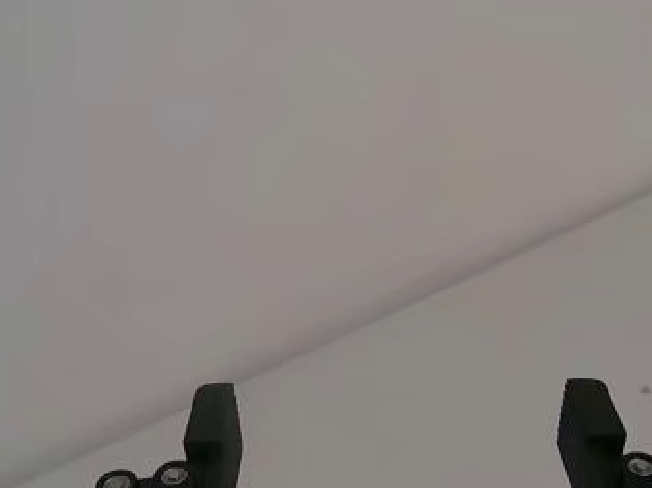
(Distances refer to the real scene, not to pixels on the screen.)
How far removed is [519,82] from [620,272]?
13.0cm

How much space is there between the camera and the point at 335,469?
0.328m

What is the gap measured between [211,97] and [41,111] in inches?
3.01

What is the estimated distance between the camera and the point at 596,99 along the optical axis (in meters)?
0.507

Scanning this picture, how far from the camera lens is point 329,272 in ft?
1.437

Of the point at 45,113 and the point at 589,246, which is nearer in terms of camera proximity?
the point at 45,113

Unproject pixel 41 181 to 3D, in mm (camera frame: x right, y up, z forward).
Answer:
(-127, 27, 353)

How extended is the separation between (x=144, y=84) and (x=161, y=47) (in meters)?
0.018

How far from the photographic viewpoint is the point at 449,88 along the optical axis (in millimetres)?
438

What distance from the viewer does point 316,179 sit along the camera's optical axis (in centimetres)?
41.3

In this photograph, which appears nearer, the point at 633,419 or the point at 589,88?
the point at 633,419

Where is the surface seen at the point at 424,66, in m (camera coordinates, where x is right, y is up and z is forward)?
(0.054, 0.096, 0.423)

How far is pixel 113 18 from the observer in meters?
0.342

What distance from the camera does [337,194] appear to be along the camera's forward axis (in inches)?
16.66

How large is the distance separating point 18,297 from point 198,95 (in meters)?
0.127

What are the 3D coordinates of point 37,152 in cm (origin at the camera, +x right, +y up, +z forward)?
(-12.6, 4.0, 34.7)

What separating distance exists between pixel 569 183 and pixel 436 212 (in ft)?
0.377

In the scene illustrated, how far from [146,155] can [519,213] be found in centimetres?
24.9

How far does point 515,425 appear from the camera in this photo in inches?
13.29

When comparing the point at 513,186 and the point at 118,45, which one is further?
the point at 513,186

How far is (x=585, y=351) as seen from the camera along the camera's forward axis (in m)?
0.375
